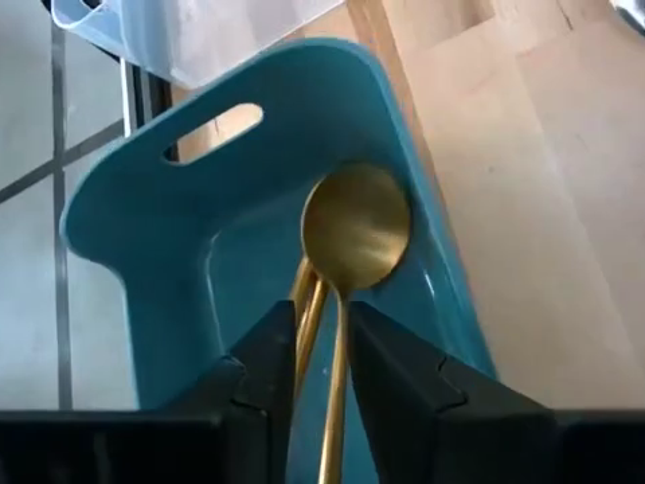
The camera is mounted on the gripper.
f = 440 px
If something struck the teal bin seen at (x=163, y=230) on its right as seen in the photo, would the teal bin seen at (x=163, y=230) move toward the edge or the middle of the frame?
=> the edge
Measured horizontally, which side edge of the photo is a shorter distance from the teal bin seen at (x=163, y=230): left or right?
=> left
